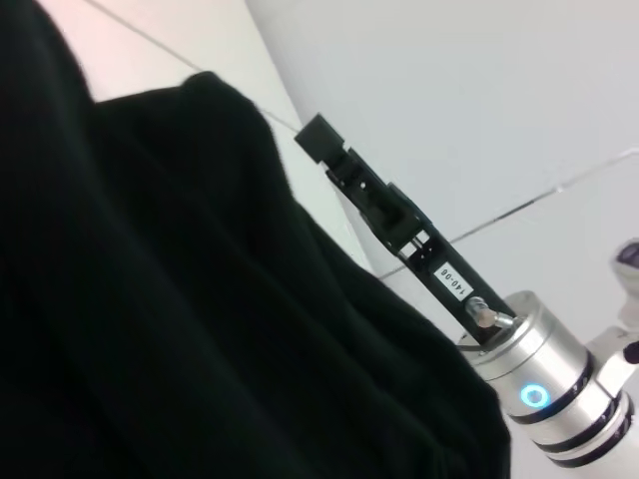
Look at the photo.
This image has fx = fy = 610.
The camera sees the point at (496, 219) at a depth of 66.7 cm.
The straight-line distance between the point at (496, 219) and the point at (486, 147) is 8.0 cm.
The estimated depth of the point at (592, 229) from the camera is 63.7 cm.
The depth of the point at (486, 147) is 67.4 cm.
The point at (476, 46) has a depth from the camera of 67.9 cm.
The point at (561, 265) lies at roughly 64.4 cm from the camera.
Looking through the camera, the point at (293, 178) is about 58.5 cm away.
